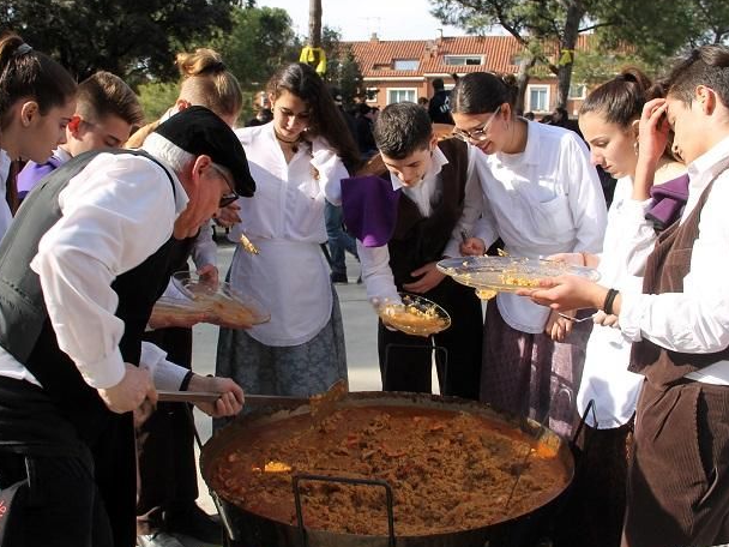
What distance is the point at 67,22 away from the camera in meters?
16.1

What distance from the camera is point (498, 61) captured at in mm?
49336

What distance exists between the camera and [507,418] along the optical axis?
2465 mm

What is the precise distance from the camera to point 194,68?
297 cm

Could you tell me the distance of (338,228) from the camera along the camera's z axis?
7462 mm

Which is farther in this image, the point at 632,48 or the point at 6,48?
the point at 632,48

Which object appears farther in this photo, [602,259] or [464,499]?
[602,259]

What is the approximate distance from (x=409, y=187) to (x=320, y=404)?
0.92m

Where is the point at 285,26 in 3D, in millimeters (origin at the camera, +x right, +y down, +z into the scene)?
(-4346, -13625, 41389)

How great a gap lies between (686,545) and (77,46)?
17.2 metres

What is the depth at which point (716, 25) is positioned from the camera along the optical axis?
27.6m

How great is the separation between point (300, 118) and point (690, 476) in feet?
5.98

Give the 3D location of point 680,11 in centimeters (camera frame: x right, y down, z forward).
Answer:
(831, -690, 1978)

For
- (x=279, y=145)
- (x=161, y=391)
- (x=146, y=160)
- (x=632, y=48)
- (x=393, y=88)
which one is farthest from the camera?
(x=393, y=88)

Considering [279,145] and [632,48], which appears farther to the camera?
[632,48]

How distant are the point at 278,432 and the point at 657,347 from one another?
123 cm

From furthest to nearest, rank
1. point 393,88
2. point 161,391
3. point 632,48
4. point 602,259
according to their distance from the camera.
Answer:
1. point 393,88
2. point 632,48
3. point 602,259
4. point 161,391

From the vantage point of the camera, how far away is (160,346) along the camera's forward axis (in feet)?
9.37

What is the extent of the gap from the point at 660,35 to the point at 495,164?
1912 cm

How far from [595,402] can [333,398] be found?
2.77 ft

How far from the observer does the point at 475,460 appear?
7.45 feet

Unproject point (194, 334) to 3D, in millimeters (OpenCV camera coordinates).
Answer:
(-1260, 449, 5578)

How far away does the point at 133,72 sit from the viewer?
18548mm
